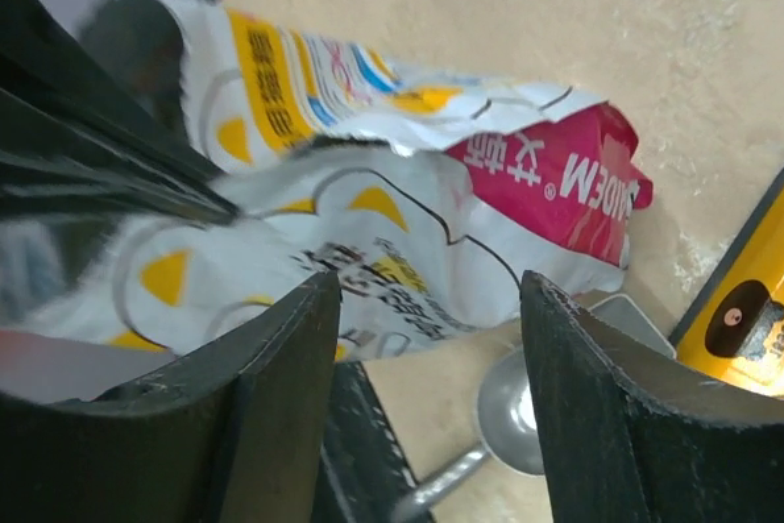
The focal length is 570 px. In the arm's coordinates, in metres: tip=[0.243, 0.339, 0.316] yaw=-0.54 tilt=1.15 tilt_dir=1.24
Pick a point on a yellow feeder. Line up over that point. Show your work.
Yellow feeder: at (772, 315)
Going straight down, the gripper lands at: (598, 362)
Gap right in the picture ≈ 0.107 m
Gap up in the picture ≈ 0.022 m
Picture right, in the arm's axes = (cos(yaw), sin(yaw)) = (cos(-0.54), sin(-0.54)) = (0.858, -0.514)
Picture up, in the arm's axes = (-sin(yaw), cos(yaw)) = (0.514, 0.858)
Move = gap right × picture right + gap up × picture up = 0.107 × (0.858, -0.514) + 0.022 × (0.514, 0.858) = (0.103, -0.036) m
New position = tip + move = (0.243, 0.339) + (0.103, -0.036) = (0.346, 0.303) m
Length of the move = √(0.103² + (-0.036)²) = 0.109 m
Lined up before moving (within 0.02 m)? 0.109 ≥ 0.02, so no
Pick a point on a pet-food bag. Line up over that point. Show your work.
Pet-food bag: at (497, 187)
Going straight down, the gripper lands at: (598, 362)
Gap right in the picture ≈ -0.004 m
Gap up in the picture ≈ 0.062 m
Picture right, in the arm's axes = (cos(yaw), sin(yaw)) = (cos(-0.54), sin(-0.54)) = (0.858, -0.514)
Picture up, in the arm's axes = (-sin(yaw), cos(yaw)) = (0.514, 0.858)
Move = gap right × picture right + gap up × picture up = -0.004 × (0.858, -0.514) + 0.062 × (0.514, 0.858) = (0.028, 0.055) m
New position = tip + move = (0.243, 0.339) + (0.028, 0.055) = (0.271, 0.394) m
Length of the move = √(0.028² + 0.055²) = 0.062 m
Lined up before moving (within 0.02 m)? 0.062 ≥ 0.02, so no
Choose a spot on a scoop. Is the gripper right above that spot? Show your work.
Scoop: at (505, 423)
Going straight down, the gripper lands at: (598, 362)
Gap right in the picture ≈ -0.068 m
Gap up in the picture ≈ -0.043 m
Picture right, in the arm's axes = (cos(yaw), sin(yaw)) = (cos(-0.54), sin(-0.54)) = (0.858, -0.514)
Picture up, in the arm's axes = (-sin(yaw), cos(yaw)) = (0.514, 0.858)
Move = gap right × picture right + gap up × picture up = -0.068 × (0.858, -0.514) + (-0.043) × (0.514, 0.858) = (-0.080, -0.002) m
New position = tip + move = (0.243, 0.339) + (-0.080, -0.002) = (0.163, 0.337) m
Length of the move = √((-0.080)² + (-0.002)²) = 0.080 m
Lined up (within 0.02 m)? 0.080 ≥ 0.02, so no
